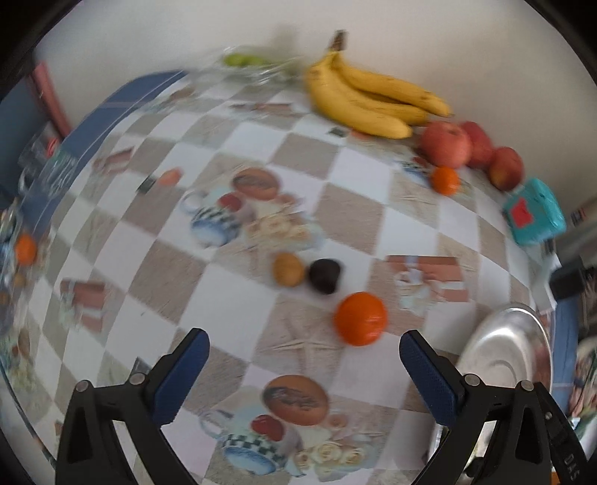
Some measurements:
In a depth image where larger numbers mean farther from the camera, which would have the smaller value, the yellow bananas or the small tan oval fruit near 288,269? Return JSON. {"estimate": "the small tan oval fruit"}
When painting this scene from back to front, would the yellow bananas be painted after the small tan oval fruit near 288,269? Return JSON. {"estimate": "no"}
